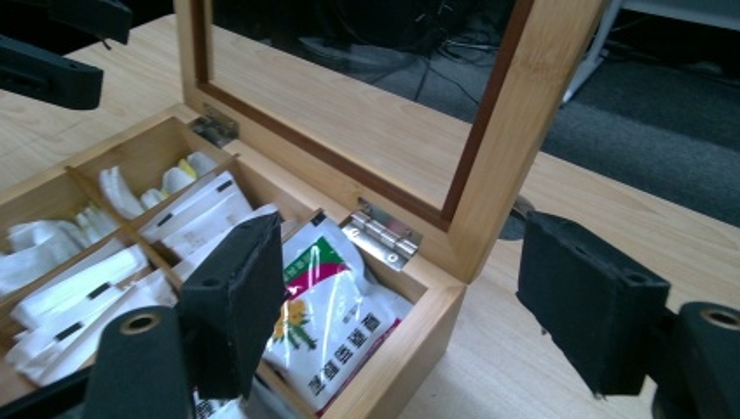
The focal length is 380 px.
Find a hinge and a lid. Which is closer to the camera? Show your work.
Hinge: pixel (379, 233), depth: about 18.3 cm
Lid: pixel (438, 168), depth: about 31.9 cm
Compare the depths: 18.3 < 31.9
Answer: hinge
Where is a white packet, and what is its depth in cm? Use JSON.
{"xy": [342, 313], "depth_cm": 17.3}
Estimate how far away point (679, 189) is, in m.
1.173
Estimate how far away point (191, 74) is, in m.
0.245
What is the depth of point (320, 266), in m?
0.183
